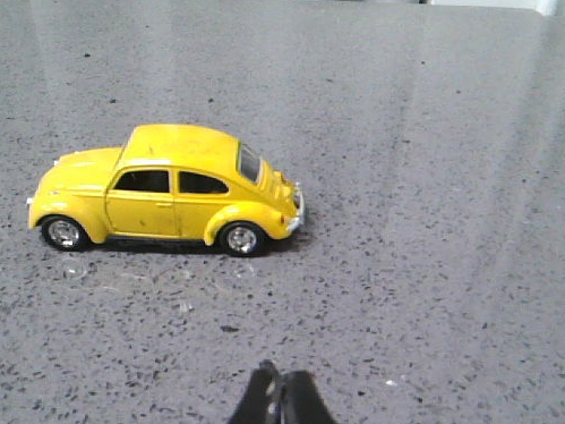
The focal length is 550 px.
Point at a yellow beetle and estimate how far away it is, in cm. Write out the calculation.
Position in the image: (181, 183)
Edges: (40, 184), (300, 193)
Size in pixels = sqrt((300 - 40)^2 + (193 - 184)^2) = 260 px
Real size: about 10.5 cm
Depth = focal length * real size / size in pixels = 550 * 10.5 / 260 = 22.2 cm
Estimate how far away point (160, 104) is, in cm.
34.5
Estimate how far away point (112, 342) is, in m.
0.184
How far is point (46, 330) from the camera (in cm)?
18.7
